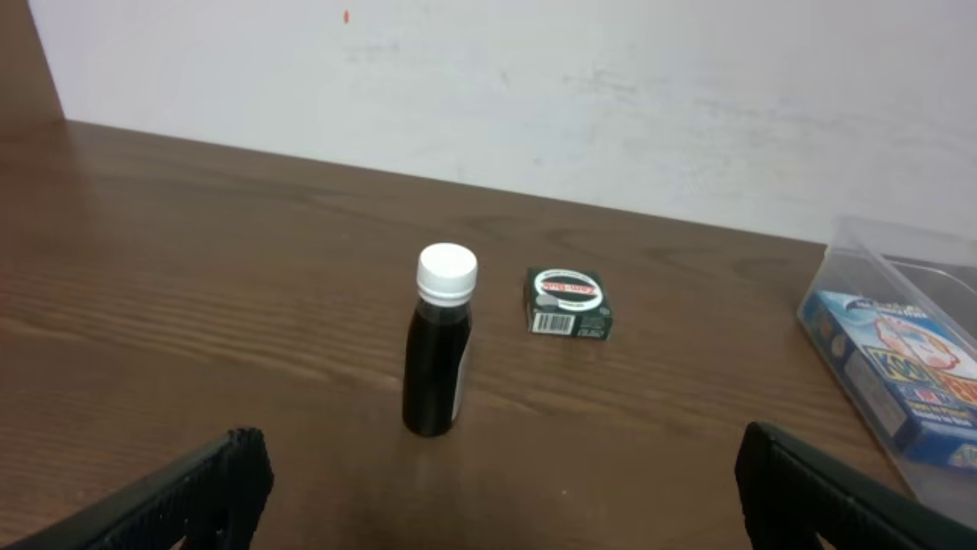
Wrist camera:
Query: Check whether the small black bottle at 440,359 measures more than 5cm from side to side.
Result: No.
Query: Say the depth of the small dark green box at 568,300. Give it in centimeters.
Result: 38.6cm.
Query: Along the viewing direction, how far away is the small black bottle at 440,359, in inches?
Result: 10.4in.
